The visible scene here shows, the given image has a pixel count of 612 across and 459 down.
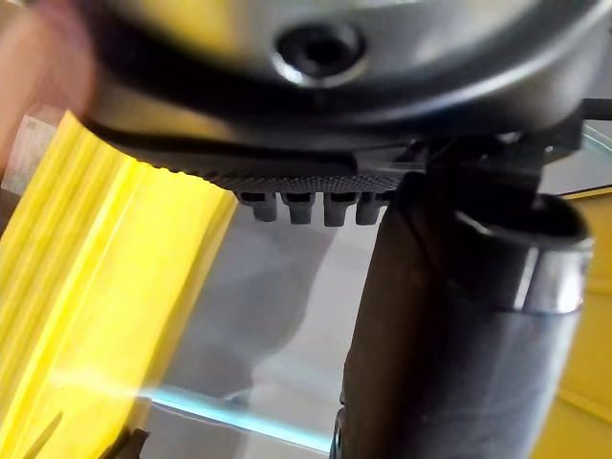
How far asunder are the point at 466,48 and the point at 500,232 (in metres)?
0.03

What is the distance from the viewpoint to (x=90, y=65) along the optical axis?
0.05m

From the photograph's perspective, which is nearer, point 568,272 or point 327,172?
point 568,272

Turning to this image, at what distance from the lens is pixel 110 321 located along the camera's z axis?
197mm

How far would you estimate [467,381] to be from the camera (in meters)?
0.05

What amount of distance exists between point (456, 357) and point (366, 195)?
61mm

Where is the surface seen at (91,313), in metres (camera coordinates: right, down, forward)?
(-0.135, 0.040, 0.168)

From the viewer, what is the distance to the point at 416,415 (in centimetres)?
5.1

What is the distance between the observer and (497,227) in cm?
4.3

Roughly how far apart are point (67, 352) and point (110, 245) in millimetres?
65

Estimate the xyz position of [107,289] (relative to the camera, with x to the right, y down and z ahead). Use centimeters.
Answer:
(-13.2, 2.7, 17.7)

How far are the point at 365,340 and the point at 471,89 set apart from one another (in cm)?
5.4

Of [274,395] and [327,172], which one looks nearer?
[327,172]

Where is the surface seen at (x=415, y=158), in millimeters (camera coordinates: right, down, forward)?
(19, -17, 57)

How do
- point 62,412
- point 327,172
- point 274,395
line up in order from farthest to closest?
point 274,395 → point 62,412 → point 327,172

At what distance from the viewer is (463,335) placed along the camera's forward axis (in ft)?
0.15

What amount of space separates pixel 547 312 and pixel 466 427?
0.079 ft

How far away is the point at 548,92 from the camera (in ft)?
0.14

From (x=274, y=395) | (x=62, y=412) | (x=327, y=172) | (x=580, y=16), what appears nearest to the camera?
(x=580, y=16)

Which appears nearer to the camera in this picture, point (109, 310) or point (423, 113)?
point (423, 113)

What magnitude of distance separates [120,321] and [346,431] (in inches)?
8.17

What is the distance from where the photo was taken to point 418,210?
5.3 cm

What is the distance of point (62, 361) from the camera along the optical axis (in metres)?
0.16
